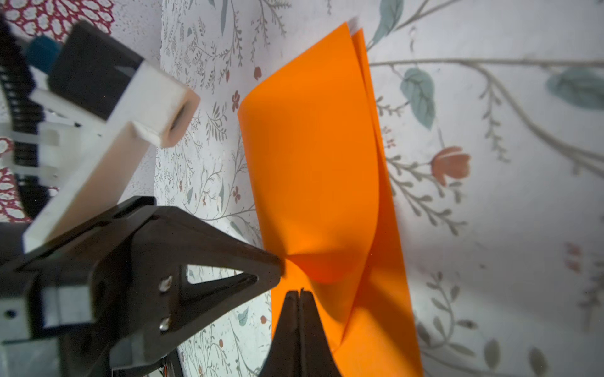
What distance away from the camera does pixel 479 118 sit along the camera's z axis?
0.217ft

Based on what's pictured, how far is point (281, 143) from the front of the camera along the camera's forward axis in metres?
0.134

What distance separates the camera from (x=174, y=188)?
0.364m

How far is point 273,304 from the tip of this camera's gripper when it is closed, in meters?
0.064

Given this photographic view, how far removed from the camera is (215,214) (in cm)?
22.8

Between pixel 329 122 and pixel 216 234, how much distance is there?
0.089 m

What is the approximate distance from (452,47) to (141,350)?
17.7cm

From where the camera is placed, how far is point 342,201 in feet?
0.339

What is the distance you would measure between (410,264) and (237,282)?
0.102 m

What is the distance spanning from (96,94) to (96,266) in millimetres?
64

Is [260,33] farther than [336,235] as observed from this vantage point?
Yes

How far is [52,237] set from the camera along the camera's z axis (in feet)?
0.284

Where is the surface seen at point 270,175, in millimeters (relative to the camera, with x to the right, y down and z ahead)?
(-20, -5, 143)

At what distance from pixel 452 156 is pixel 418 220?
0.079 ft

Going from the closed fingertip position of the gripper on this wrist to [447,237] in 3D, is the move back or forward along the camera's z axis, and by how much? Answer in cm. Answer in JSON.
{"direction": "back", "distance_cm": 2.1}

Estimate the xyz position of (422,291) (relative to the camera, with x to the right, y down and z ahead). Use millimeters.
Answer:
(45, 38, 79)

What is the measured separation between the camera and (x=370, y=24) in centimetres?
9.3

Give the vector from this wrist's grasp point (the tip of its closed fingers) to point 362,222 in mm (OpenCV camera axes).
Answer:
(29, -34, 1)

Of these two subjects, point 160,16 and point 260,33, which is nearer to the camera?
point 260,33

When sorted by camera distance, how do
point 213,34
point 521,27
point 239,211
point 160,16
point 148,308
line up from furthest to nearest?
point 160,16
point 213,34
point 239,211
point 148,308
point 521,27

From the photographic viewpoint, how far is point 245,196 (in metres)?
0.179

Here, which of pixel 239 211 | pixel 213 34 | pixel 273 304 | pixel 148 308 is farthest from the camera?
pixel 213 34

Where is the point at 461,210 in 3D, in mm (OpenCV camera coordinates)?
(53, 9, 70)

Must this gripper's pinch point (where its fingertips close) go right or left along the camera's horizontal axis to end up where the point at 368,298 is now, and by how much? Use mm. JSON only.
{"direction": "right", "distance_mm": 32}

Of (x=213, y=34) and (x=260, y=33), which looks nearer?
(x=260, y=33)

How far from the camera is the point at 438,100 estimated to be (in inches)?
2.93

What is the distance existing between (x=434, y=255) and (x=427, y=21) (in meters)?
0.080
